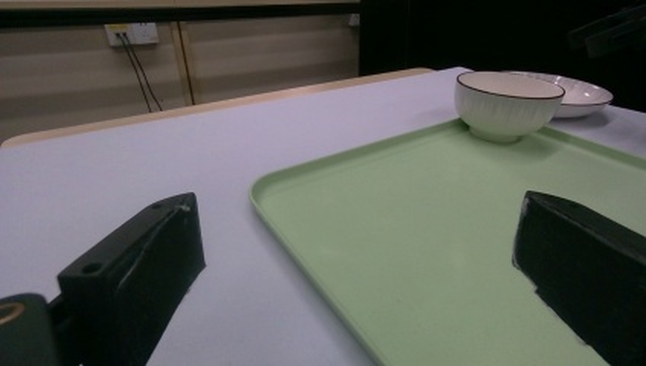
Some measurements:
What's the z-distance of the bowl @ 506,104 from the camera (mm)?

350 mm.

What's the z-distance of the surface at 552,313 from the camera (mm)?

199 mm.

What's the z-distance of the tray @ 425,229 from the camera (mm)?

260 mm.

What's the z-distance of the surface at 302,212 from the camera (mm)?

275 mm.

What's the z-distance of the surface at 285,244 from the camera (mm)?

232 mm.

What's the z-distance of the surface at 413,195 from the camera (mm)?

298 mm.

